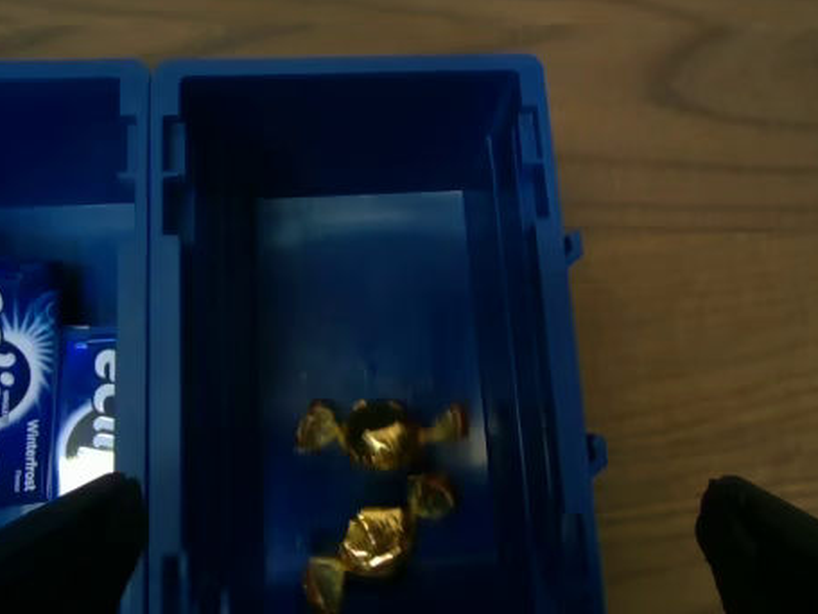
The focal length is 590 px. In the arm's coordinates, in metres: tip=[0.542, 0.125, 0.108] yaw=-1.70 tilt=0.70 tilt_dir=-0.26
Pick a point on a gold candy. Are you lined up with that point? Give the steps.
Gold candy: at (382, 437)
Going straight down, the gripper lands at: (401, 446)
Gap right in the picture ≈ -0.006 m
Gap up in the picture ≈ 0.002 m
Picture right, in the arm's axes = (cos(yaw), sin(yaw)) = (cos(-1.70), sin(-1.70)) = (-0.129, -0.992)
Picture up, in the arm's axes = (-sin(yaw), cos(yaw)) = (0.992, -0.129)
Move = gap right × picture right + gap up × picture up = -0.006 × (-0.129, -0.992) + 0.002 × (0.992, -0.129) = (0.003, 0.006) m
Goal = tip + move = (0.542, 0.125) + (0.003, 0.006) = (0.545, 0.131) m
Length of the move = √(0.003² + 0.006²) = 0.007 m
Lined up (within 0.02 m)? 0.007 < 0.02, so yes
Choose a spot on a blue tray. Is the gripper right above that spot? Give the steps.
Blue tray: at (325, 257)
Going straight down, the gripper lands at: (401, 446)
Gap right in the picture ≈ -0.031 m
Gap up in the picture ≈ 0.068 m
Picture right, in the arm's axes = (cos(yaw), sin(yaw)) = (cos(-1.70), sin(-1.70)) = (-0.129, -0.992)
Picture up, in the arm's axes = (-sin(yaw), cos(yaw)) = (0.992, -0.129)
Move = gap right × picture right + gap up × picture up = -0.031 × (-0.129, -0.992) + 0.068 × (0.992, -0.129) = (0.071, 0.022) m
Goal = tip + move = (0.542, 0.125) + (0.071, 0.022) = (0.613, 0.147) m
Length of the move = √(0.071² + 0.022²) = 0.074 m
Lined up (within 0.02 m)? 0.074 ≥ 0.02, so no
